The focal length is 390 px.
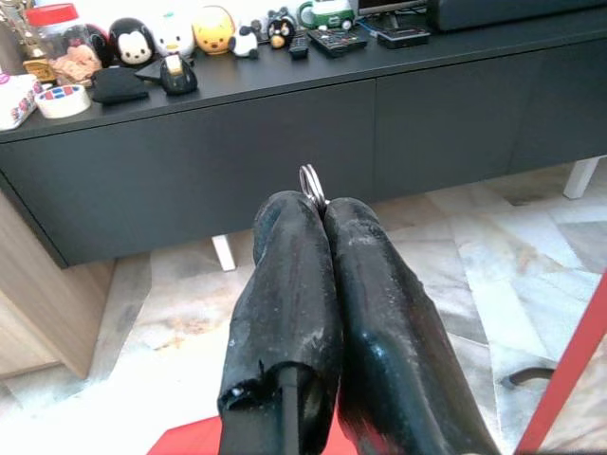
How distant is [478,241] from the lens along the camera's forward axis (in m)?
1.110

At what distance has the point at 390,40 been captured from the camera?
33.64 inches

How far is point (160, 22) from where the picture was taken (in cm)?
91.8

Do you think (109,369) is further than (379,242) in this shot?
Yes

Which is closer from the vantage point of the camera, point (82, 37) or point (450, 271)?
point (82, 37)

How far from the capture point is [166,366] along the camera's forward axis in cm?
91.6

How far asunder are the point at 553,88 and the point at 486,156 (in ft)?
0.676

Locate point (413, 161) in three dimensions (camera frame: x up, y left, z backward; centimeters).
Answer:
(14.3, -27.8, -92.1)

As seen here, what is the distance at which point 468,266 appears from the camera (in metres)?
1.042

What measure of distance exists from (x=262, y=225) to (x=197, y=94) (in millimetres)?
750

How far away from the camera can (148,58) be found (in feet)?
3.082

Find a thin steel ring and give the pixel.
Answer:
(312, 183)

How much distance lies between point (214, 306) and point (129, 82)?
0.598m

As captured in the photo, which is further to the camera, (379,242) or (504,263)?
(504,263)

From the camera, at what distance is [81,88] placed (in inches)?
29.61

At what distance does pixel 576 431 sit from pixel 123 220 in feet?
2.830

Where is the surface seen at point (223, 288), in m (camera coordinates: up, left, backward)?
(-0.199, 0.221, -1.094)

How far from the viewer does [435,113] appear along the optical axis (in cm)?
85.5
